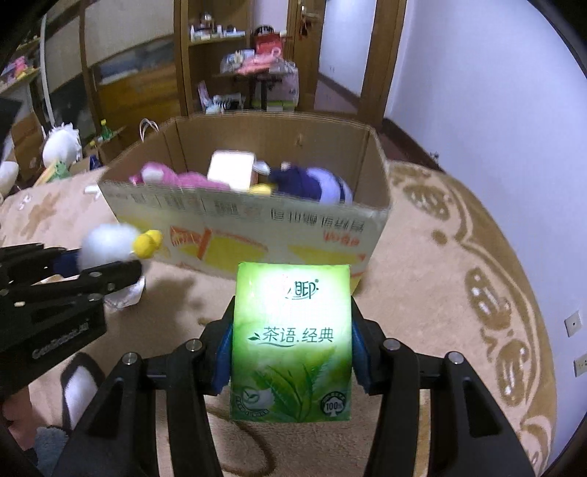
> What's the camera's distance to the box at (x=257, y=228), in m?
Approx. 0.165 metres.
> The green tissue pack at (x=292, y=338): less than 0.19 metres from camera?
Yep.
